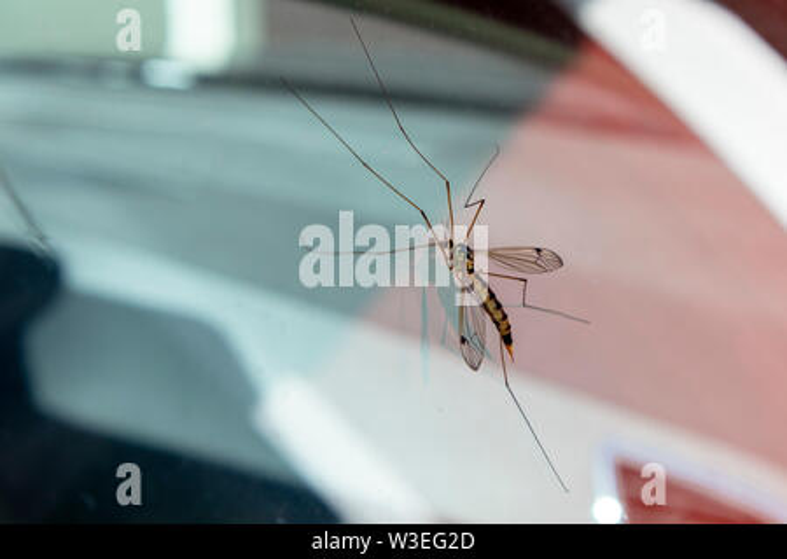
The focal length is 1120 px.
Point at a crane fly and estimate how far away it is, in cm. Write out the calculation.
Pixel: (464, 255)
Edge pixels: (352, 18), (565, 489)
Size in the image = sqrt((565 - 352)**2 + (489 - 18)**2) = 517 px
Actual size ~ 6.9 cm
Depth = focal length * actual size / size in the image = 1120 * 6.9 / 517 = 14.9 cm
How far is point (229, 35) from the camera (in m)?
0.164
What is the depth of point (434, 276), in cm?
14.9
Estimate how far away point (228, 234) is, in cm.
16.2
